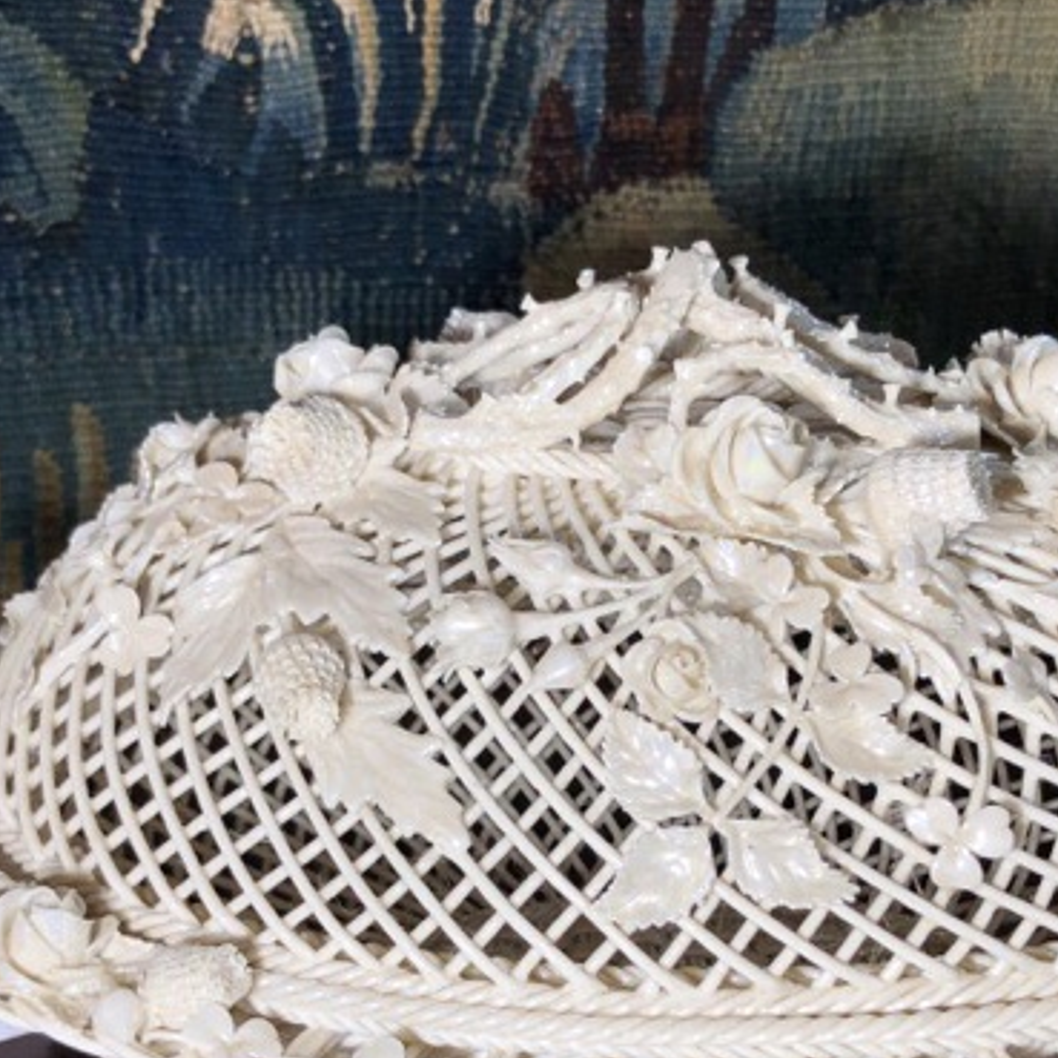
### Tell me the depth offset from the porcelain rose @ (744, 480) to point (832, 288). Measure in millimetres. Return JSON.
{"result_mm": 237}

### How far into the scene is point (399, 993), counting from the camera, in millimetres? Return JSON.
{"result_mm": 508}

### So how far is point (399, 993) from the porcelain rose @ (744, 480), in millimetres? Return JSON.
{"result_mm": 103}

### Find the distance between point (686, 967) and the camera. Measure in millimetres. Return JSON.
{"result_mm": 512}

